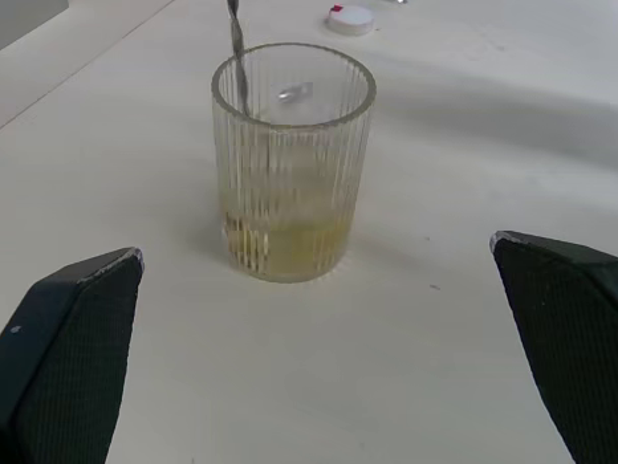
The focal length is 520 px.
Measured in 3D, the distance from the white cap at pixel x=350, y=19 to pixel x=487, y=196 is 0.219 m.
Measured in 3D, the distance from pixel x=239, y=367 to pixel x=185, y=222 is 0.093 m.
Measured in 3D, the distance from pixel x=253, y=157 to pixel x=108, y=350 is 0.151 m.
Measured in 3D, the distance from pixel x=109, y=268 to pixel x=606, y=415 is 0.075 m.
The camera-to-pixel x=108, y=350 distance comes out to 0.080 m.
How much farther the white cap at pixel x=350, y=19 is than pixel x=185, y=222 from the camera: 0.161 m.
